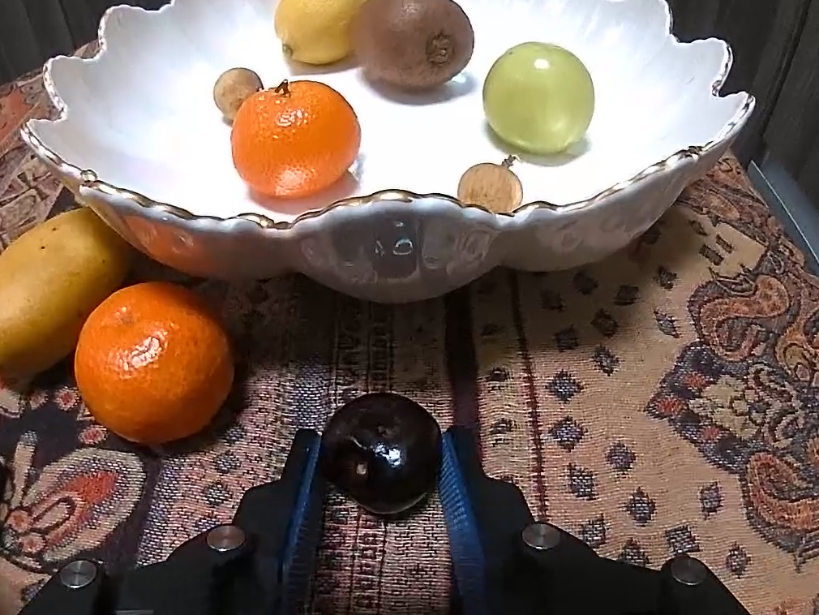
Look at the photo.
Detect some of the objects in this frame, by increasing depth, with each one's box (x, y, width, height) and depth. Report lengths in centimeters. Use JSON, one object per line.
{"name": "orange tangerine", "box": [74, 282, 160, 163], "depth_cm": 11.2}
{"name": "small brown longan", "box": [457, 156, 67, 57], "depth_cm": 15.7}
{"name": "orange tangerine", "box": [231, 80, 130, 119], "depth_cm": 16.0}
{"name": "green round fruit", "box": [482, 42, 113, 112], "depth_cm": 17.4}
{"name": "small brown longan", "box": [213, 67, 50, 56], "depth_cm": 20.4}

